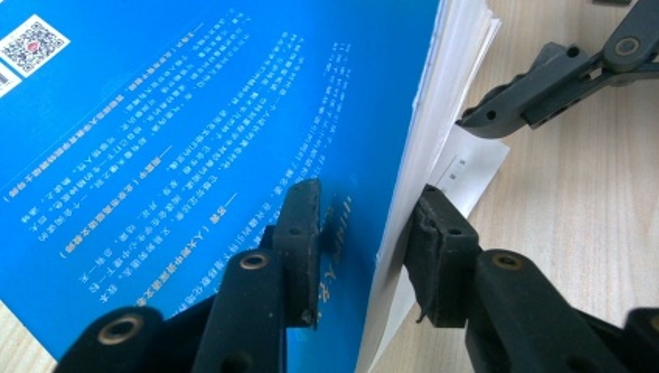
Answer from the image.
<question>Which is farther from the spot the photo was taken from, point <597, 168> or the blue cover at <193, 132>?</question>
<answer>point <597, 168></answer>
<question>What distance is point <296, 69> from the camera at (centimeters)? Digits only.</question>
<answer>14.3</answer>
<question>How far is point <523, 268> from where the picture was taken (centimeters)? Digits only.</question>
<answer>6.8</answer>
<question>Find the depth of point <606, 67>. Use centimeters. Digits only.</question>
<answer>10.9</answer>
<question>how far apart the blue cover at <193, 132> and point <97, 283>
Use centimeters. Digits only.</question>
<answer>6.0</answer>
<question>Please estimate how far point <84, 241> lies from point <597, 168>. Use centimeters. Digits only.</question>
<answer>22.3</answer>
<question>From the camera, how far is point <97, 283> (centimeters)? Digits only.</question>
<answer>10.0</answer>
